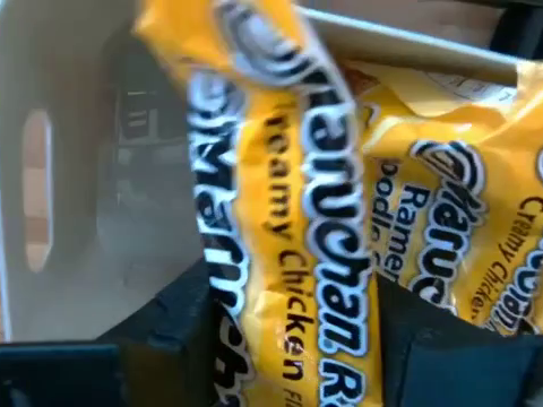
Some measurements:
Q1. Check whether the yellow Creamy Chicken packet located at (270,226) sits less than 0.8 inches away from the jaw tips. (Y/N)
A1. N

